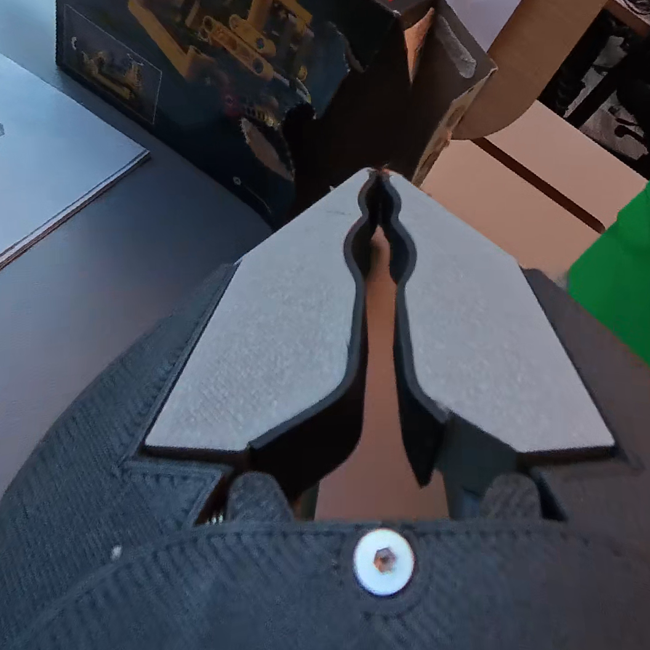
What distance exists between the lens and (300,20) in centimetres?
16.0

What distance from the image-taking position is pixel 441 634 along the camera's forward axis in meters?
0.051

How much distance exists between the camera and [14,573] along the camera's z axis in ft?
0.207

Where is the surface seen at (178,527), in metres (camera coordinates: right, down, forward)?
(-0.016, 0.021, 0.064)

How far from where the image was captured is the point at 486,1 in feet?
0.708

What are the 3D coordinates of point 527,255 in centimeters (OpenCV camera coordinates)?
(13.9, -4.9, 32.0)

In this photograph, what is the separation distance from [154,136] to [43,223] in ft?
0.234

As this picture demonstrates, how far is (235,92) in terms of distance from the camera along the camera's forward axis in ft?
0.649

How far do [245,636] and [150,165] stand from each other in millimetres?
220

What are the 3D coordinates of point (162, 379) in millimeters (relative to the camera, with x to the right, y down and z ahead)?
(-23, 7, 80)

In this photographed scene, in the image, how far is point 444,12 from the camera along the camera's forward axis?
0.167 metres

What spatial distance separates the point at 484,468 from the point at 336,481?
0.132 meters

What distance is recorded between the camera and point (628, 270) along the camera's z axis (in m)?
0.247

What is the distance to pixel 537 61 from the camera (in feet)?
0.740

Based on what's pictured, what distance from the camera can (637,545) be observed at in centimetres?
5.7
